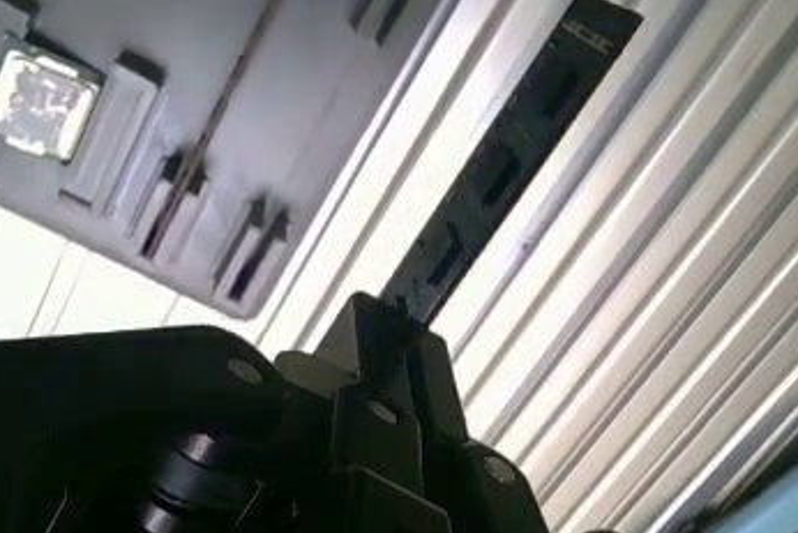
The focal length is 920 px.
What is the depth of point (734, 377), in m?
0.405
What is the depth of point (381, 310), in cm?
15.3
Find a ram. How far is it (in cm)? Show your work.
Location: (513, 144)
Edges: (403, 307), (612, 3)
Apparent size = sqrt((612 - 403)^2 + (307 - 3)^2) = 369 px
True size: about 5.6 cm
Distance = focal length * true size / apparent size = 920 * 5.6 / 369 = 14.0 cm
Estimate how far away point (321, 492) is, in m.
0.101
